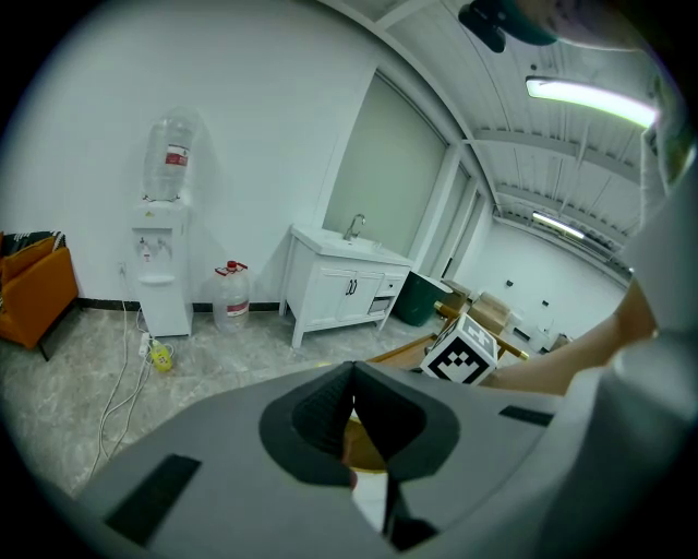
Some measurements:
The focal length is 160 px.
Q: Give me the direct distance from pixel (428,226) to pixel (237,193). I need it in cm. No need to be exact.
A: around 223 cm
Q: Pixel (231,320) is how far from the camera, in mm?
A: around 1023 mm
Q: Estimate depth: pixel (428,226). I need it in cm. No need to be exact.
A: around 212 cm
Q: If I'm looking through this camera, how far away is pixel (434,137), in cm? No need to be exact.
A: around 161 cm
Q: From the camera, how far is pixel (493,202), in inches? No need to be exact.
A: around 115 in
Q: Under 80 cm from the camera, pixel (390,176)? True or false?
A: false
